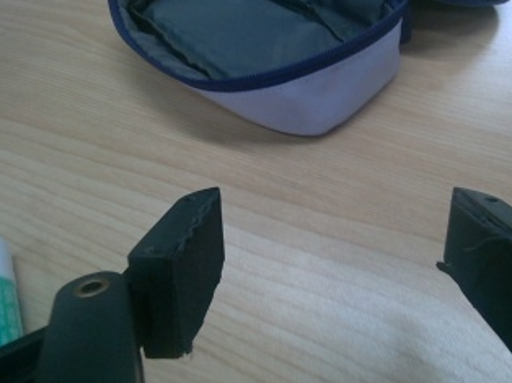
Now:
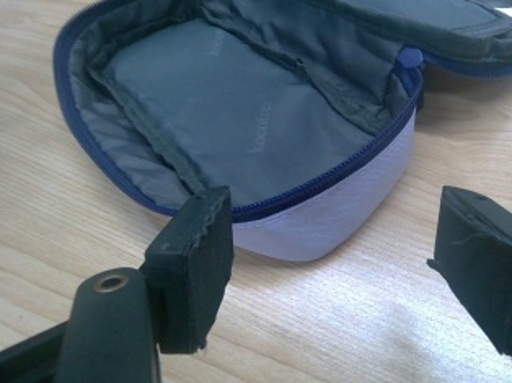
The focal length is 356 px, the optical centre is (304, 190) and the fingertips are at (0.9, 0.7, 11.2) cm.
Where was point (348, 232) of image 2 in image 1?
[347, 113]
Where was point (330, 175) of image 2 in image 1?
[330, 53]
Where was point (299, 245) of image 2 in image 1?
[307, 115]
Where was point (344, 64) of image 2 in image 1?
[346, 2]
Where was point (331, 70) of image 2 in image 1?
[337, 13]
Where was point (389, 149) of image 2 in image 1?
[380, 44]
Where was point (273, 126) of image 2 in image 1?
[286, 49]
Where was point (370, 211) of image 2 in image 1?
[364, 101]
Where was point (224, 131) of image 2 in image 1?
[245, 52]
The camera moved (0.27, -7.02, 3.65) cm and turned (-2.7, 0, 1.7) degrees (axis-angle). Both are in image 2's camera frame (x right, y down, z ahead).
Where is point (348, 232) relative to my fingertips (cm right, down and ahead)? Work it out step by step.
Match in image 1: (347, 113)
Lens distortion: small
Corrected for the turn = (347, 113) rotated by (2.7, 0, -1.7) degrees = (345, 94)
Shift in y = 94 - 232 = -138 px
Pixels from centre = 94 - 190 = -96 px
Depth = (focal length * move down - pixels from centre * move ahead) / shift = (356 * (-7.02) - (-96) * 3.65) / (-138) = (-2499.12 - (-350.4)) / (-138) = -2148.72 / (-138) = 15.6 cm
Right of the camera = (x - centre x) * depth / focal length = (348 - 304) * 15.6 / 356 = 1.9 cm
Down from the camera = (y - centre y) * depth / focal length = (232 - 190) * 15.6 / 356 = 1.8 cm
Offset = (right, down, depth) - fingertips = (1.9, 1.8, 15.6) - (0.9, 0.7, 11.2) = (1.0, 1.1, 4.4) cm
Is that point where the fingertips would close? no
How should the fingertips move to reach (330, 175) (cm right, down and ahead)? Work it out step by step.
Match in image 1: (330, 53)
Lens distortion: small
Corrected for the turn = (330, 53) rotated by (2.7, 0, -1.7) degrees = (326, 33)
Shift in y = 33 - 175 = -142 px
Pixels from centre = 33 - 190 = -157 px
Depth = (focal length * move down - pixels from centre * move ahead) / shift = (356 * (-7.02) - (-157) * 3.65) / (-142) = (-2499.12 - (-573.05)) / (-142) = -1926.07 / (-142) = 13.6 cm
Right of the camera = (x - centre x) * depth / focal length = (330 - 304) * 13.6 / 356 = 1.0 cm
Down from the camera = (y - centre y) * depth / focal length = (175 - 190) * 13.6 / 356 = -0.6 cm
Offset = (right, down, depth) - fingertips = (1.0, -0.6, 13.6) - (0.9, 0.7, 11.2) = (0.1, -1.3, 2.4) cm
Is that point where the fingertips would close? no
